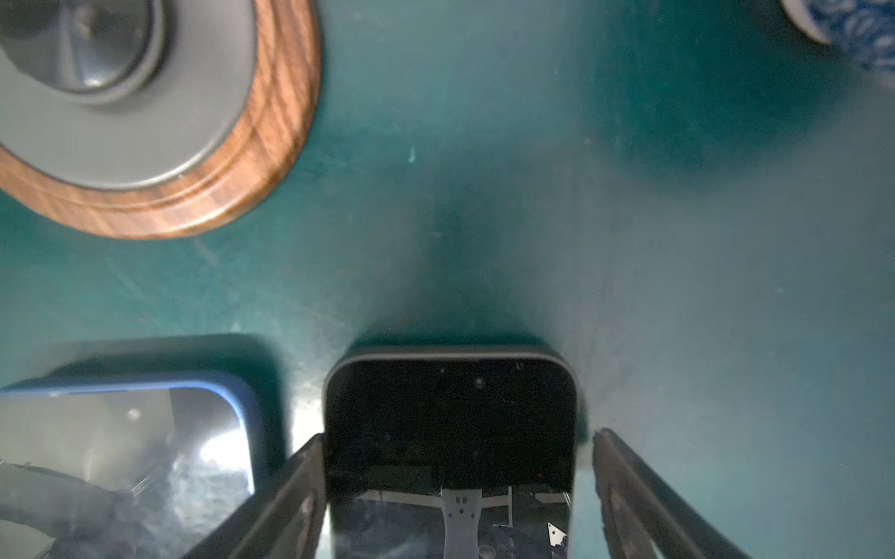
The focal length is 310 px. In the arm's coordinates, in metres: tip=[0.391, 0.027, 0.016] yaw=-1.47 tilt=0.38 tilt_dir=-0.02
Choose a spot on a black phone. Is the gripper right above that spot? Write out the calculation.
Black phone: at (450, 411)
Spot straight below the gripper: (455, 450)
Offset right in the image ≈ -0.002 m
Offset up in the image ≈ 0.014 m
Image right, in the arm's axes = (cos(yaw), sin(yaw)) = (cos(-1.47), sin(-1.47)) = (0.101, -0.995)
Image up, in the arm's axes = (-sin(yaw), cos(yaw)) = (0.995, 0.101)
Move = offset right · image right + offset up · image up = -0.002 · (0.101, -0.995) + 0.014 · (0.995, 0.101) = (0.014, 0.003) m
New position = tip + move = (0.391, 0.027) + (0.014, 0.003) = (0.405, 0.030) m
Length of the move = √(0.014² + 0.003²) = 0.014 m
Lined up (within 0.02 m)? 0.014 < 0.02, so yes
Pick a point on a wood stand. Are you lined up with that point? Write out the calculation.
Wood stand: at (232, 160)
Spot straight below the gripper: (455, 450)
Offset right in the image ≈ -0.058 m
Offset up in the image ≈ 0.079 m
Image right, in the arm's axes = (cos(yaw), sin(yaw)) = (cos(-1.47), sin(-1.47)) = (0.101, -0.995)
Image up, in the arm's axes = (-sin(yaw), cos(yaw)) = (0.995, 0.101)
Move = offset right · image right + offset up · image up = -0.058 · (0.101, -0.995) + 0.079 · (0.995, 0.101) = (0.073, 0.066) m
New position = tip + move = (0.391, 0.027) + (0.073, 0.066) = (0.464, 0.093) m
Length of the move = √(0.073² + 0.066²) = 0.098 m
Lined up (within 0.02 m)? 0.098 ≥ 0.02, so no
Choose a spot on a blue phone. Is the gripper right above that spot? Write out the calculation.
Blue phone: at (126, 445)
Spot straight below the gripper: (455, 450)
Offset right in the image ≈ -0.090 m
Offset up in the image ≈ 0.008 m
Image right, in the arm's axes = (cos(yaw), sin(yaw)) = (cos(-1.47), sin(-1.47)) = (0.101, -0.995)
Image up, in the arm's axes = (-sin(yaw), cos(yaw)) = (0.995, 0.101)
Move = offset right · image right + offset up · image up = -0.090 · (0.101, -0.995) + 0.008 · (0.995, 0.101) = (-0.001, 0.090) m
New position = tip + move = (0.391, 0.027) + (-0.001, 0.090) = (0.390, 0.117) m
Length of the move = √((-0.001)² + 0.090²) = 0.090 m
Lined up (within 0.02 m)? 0.090 ≥ 0.02, so no
